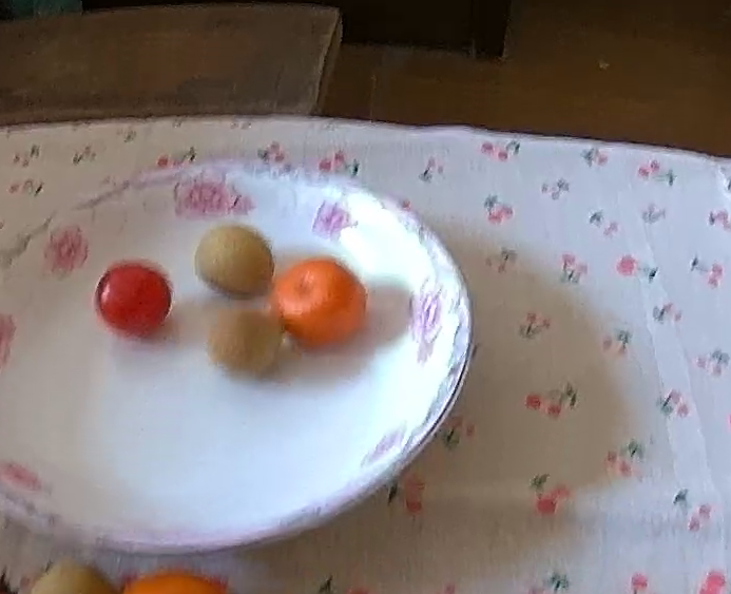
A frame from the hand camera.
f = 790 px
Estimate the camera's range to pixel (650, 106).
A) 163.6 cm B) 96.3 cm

B

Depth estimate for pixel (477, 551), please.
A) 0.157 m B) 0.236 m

B

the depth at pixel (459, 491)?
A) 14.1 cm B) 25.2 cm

B

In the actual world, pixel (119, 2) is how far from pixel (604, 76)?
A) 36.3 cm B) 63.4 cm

B

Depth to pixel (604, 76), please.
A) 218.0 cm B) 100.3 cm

B

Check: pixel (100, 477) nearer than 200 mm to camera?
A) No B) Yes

A

